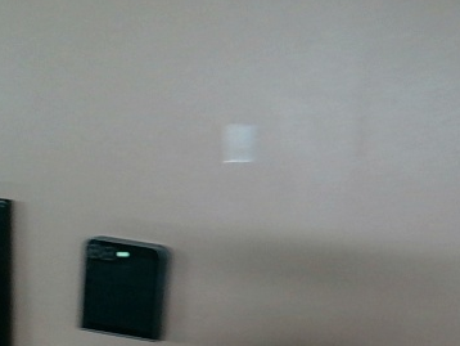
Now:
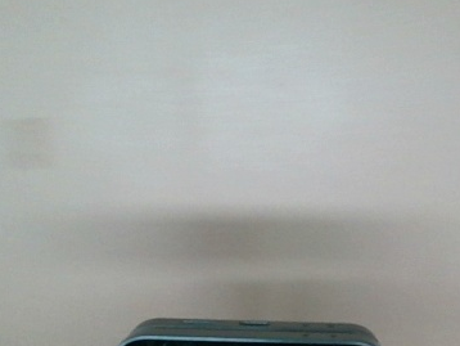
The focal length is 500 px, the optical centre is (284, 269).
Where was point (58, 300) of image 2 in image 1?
[237, 258]
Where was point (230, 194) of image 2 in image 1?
[378, 191]
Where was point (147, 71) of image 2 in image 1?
[328, 94]
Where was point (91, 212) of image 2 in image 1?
[272, 195]
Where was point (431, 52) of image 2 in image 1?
out of view
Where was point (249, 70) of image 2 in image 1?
[405, 98]
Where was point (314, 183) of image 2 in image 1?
[444, 188]
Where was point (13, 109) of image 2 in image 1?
[228, 115]
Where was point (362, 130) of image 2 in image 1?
out of view
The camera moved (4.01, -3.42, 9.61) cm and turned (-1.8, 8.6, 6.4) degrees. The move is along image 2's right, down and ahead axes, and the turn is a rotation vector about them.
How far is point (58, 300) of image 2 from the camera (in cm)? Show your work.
Same point in image 1: (237, 258)
Lens distortion: small
Corrected for the turn = (237, 258) rotated by (1.8, -8.6, -6.4) degrees = (158, 252)
Parallax in x = 158 - 58 = 100 px
Pixels from centre = 158 - 284 = -126 px
Depth = (focal length * move right - pixels from centre * move ahead) / parallax = (500 * 4.01 - (-126) * 9.61) / 100 = (2005 - (-1210.86)) / 100 = 3215.86 / 100 = 32.2 cm
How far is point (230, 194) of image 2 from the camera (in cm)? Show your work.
Same point in image 1: (378, 191)
Lens distortion: small
Corrected for the turn = (378, 191) rotated by (1.8, -8.6, -6.4) degrees = (292, 170)
Parallax in x = 292 - 230 = 62 px
Pixels from centre = 292 - 284 = 8 px
Depth = (focal length * move right - pixels from centre * move ahead) / parallax = (500 * 4.01 - 8 * 9.61) / 62 = (2005 - 76.88) / 62 = 1928.12 / 62 = 31.1 cm
